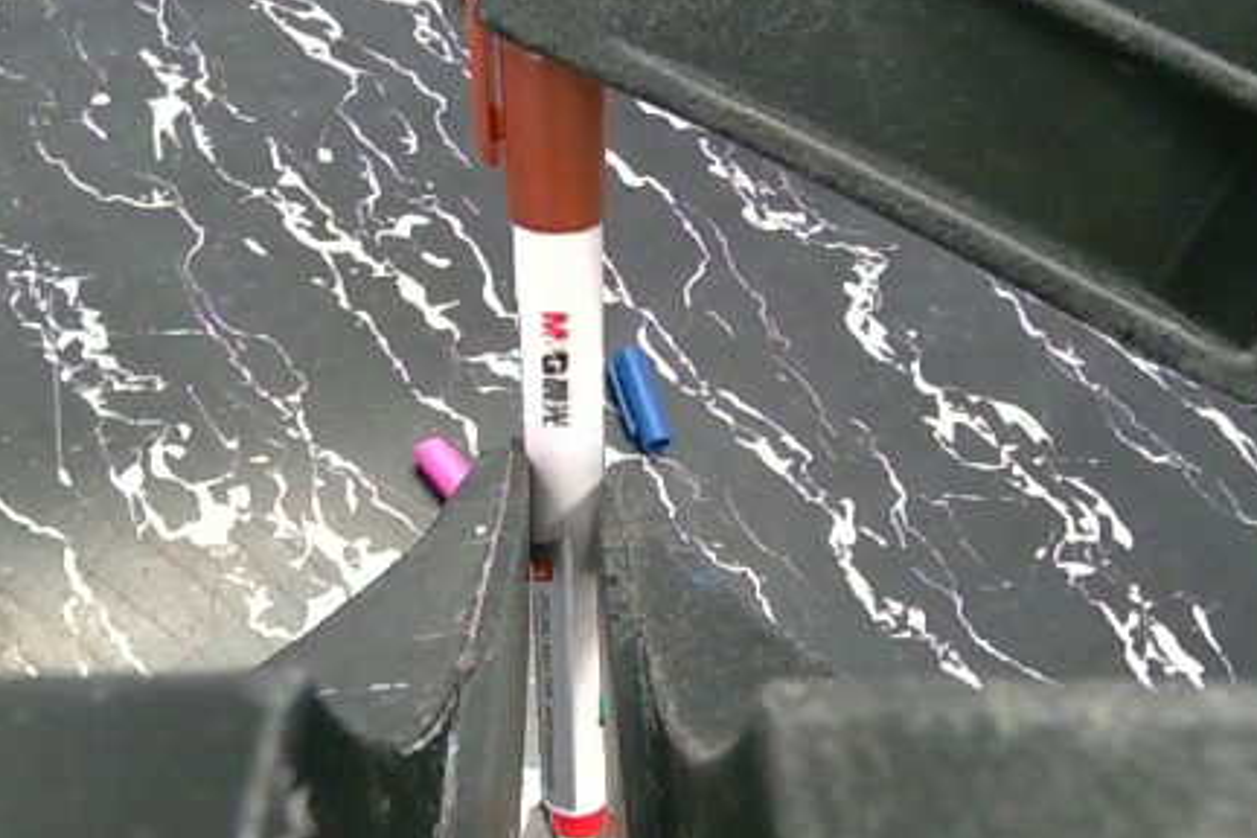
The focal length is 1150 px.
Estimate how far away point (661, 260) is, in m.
0.488
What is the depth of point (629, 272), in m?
0.478
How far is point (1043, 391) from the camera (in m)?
0.506
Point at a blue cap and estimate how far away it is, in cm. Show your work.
Pixel: (635, 379)
Edges: (625, 354), (652, 453)
Apparent size = sqrt((652 - 625)**2 + (453 - 354)**2) = 103 px
Actual size ~ 4.0 cm
Depth = focal length * actual size / apparent size = 1150 * 4.0 / 103 = 44.7 cm
